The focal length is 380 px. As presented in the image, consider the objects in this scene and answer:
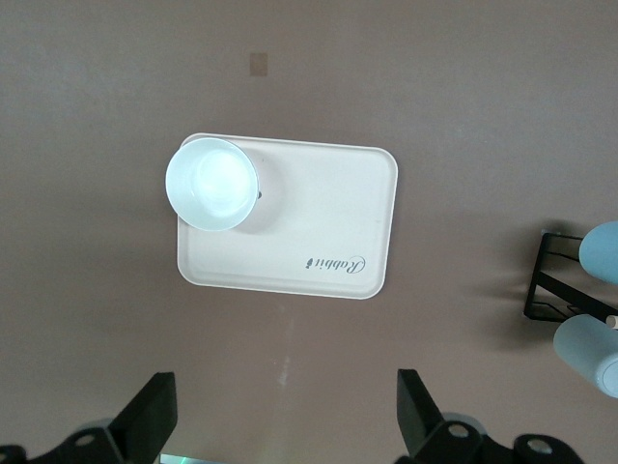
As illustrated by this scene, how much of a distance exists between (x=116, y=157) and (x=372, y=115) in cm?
36.6

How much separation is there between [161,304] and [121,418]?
1.619 feet

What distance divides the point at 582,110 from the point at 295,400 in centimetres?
59.6

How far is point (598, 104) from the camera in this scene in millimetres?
501

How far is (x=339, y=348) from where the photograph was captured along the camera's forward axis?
0.583 metres

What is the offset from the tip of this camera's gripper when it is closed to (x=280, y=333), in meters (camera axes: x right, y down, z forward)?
(-0.039, 0.089, 0.416)

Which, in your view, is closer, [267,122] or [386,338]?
[267,122]

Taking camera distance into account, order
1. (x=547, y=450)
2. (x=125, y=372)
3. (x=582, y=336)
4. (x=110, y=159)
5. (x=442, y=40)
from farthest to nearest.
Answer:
1. (x=125, y=372)
2. (x=110, y=159)
3. (x=442, y=40)
4. (x=582, y=336)
5. (x=547, y=450)

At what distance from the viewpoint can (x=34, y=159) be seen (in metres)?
0.535

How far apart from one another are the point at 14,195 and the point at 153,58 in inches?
11.40

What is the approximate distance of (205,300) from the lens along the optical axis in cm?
57.2

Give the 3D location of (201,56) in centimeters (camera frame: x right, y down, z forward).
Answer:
(-14.9, -24.2, 50.1)

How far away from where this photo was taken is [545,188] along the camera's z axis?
526mm

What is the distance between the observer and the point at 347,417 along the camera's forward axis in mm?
607

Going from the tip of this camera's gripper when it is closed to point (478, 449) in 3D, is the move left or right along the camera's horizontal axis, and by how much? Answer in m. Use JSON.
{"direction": "right", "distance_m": 0.054}

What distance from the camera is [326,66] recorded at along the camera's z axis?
0.500 metres

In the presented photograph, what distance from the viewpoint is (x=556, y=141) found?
1.682ft

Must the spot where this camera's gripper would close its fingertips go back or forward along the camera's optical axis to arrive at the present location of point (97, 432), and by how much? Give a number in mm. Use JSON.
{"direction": "back", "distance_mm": 57}

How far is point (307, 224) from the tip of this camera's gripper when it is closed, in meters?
0.387

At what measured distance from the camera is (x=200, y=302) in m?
0.573

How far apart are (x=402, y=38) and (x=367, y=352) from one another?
1.486ft

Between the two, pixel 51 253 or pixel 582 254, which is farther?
pixel 51 253

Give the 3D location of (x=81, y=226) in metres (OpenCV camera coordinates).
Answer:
(-0.343, -0.014, 0.553)

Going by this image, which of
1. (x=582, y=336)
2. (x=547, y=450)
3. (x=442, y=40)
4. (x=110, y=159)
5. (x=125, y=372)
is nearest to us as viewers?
(x=547, y=450)

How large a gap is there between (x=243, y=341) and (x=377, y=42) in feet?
1.550

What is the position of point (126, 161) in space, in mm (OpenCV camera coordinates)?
(-266, -106, 532)

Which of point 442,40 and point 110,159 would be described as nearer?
point 442,40
